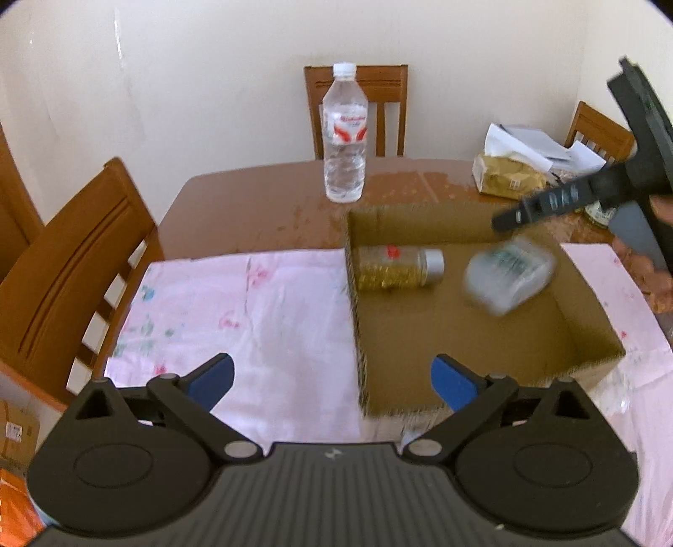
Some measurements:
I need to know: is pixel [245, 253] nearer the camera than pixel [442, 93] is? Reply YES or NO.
YES
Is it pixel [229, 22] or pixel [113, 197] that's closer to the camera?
pixel [113, 197]
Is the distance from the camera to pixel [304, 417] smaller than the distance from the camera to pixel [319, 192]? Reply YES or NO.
YES
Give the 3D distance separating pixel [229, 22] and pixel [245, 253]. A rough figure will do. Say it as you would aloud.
one hundred three centimetres
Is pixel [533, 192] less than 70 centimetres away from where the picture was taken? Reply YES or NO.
YES
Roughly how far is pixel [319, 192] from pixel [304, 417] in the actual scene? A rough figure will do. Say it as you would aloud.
thirty-eight centimetres
